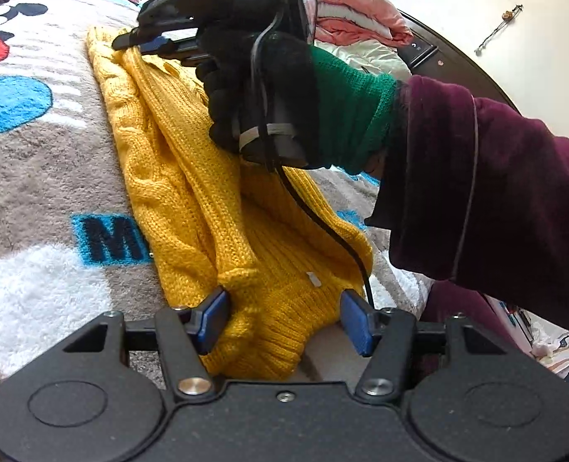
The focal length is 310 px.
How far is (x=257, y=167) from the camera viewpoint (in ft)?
0.755

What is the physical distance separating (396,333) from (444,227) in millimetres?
101

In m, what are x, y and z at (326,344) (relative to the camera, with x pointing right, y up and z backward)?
(0.030, -0.082, -0.213)

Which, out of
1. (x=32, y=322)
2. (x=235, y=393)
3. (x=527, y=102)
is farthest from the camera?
(x=527, y=102)

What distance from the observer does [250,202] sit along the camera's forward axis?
0.782 ft

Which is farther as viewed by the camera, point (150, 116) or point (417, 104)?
point (150, 116)

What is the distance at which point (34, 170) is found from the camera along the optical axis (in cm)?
13.0

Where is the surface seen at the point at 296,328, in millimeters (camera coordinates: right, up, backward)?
(7, -55, -171)

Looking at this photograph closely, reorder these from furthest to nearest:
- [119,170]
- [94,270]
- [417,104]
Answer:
[119,170]
[417,104]
[94,270]

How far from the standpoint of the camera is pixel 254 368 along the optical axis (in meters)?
0.144

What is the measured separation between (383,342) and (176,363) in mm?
56

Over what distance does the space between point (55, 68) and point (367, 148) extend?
27.0 cm

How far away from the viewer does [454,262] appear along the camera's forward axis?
170 mm

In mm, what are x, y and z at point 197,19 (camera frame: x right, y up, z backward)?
(-62, 149, -177)

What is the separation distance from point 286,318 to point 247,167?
0.117 m

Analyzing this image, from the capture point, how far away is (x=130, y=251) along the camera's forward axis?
15.0cm

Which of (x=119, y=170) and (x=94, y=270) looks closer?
(x=94, y=270)

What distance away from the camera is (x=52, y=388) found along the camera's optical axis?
0.047 m

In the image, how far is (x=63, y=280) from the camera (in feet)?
0.371

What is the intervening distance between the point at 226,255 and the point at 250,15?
153mm

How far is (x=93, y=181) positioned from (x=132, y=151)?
3.3 cm

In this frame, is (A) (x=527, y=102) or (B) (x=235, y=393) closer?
(B) (x=235, y=393)

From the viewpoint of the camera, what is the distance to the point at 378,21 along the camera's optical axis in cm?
93.1
